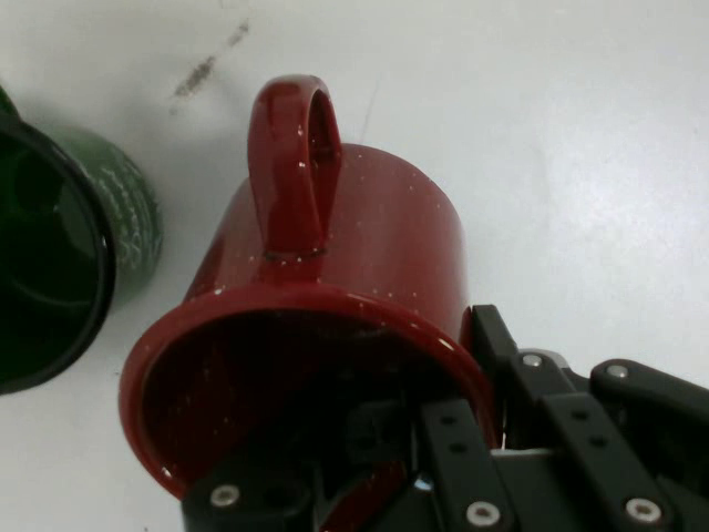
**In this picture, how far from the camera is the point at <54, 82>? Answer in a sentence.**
The point at <54, 82> sits 0.269 m from the camera.

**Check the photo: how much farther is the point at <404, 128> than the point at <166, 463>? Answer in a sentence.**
Subtracting the depth of the point at <166, 463> from that of the point at <404, 128> gives 0.108 m.

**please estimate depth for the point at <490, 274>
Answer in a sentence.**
Measured from the camera, the point at <490, 274> is 0.287 m away.

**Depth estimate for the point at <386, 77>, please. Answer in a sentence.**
From where the picture was taken, the point at <386, 77> is about 0.271 m away.

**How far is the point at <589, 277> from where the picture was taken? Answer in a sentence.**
Relative to the camera, the point at <589, 277> sits at a depth of 0.287 m.

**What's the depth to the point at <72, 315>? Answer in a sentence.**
Looking through the camera, the point at <72, 315> is about 0.281 m away.

